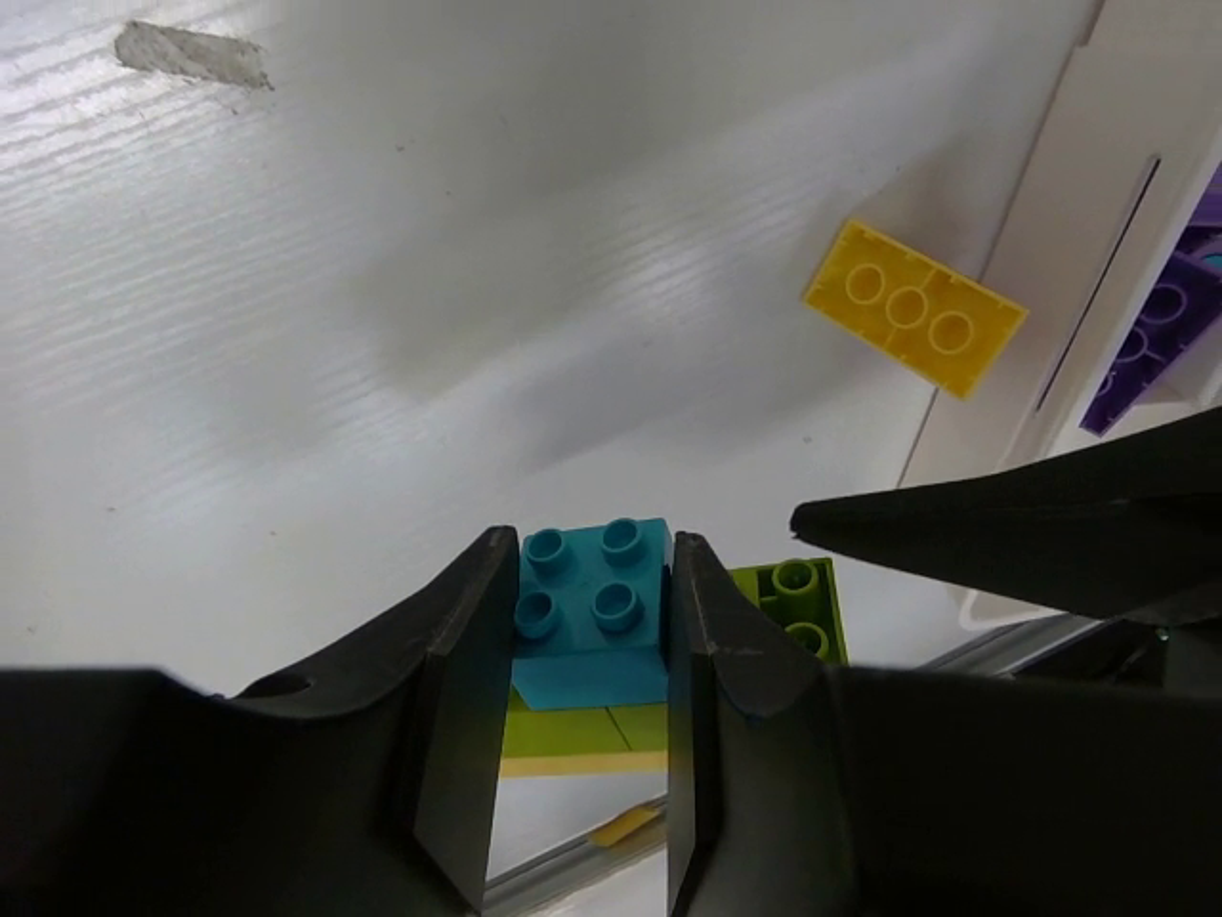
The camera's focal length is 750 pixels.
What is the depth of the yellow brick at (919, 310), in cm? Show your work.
Real size ≈ 6.2 cm
Edges: (829, 257), (996, 356)
Apparent size = √((996 - 829)² + (356 - 257)²) = 194 px
Distance from the camera = focal length · real size / apparent size = 750 · 6.2 / 194 = 24.0 cm
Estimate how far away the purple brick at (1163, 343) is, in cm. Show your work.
Real size ≈ 5.0 cm
Edges: (1125, 412), (1205, 268)
Apparent size = √((1205 - 1125)² + (412 - 268)²) = 165 px
Distance from the camera = focal length · real size / apparent size = 750 · 5.0 / 165 = 22.7 cm
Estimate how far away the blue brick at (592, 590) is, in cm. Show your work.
Real size ≈ 3.4 cm
Edges: (588, 705), (595, 528)
Apparent size = √((595 - 588)² + (705 - 528)²) = 177 px
Distance from the camera = focal length · real size / apparent size = 750 · 3.4 / 177 = 14.4 cm
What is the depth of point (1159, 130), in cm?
20.8
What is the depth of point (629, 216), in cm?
22.1
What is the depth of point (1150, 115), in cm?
21.0
